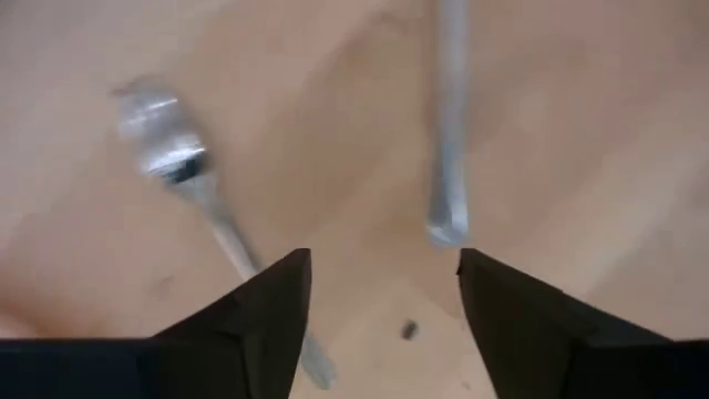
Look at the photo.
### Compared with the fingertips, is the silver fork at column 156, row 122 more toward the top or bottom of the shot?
top

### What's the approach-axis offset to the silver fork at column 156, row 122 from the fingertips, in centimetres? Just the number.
5.9

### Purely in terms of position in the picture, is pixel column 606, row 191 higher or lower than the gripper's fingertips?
higher

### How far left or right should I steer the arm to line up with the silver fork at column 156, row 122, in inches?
left by 3.8

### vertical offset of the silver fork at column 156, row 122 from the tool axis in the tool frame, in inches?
up by 1.4

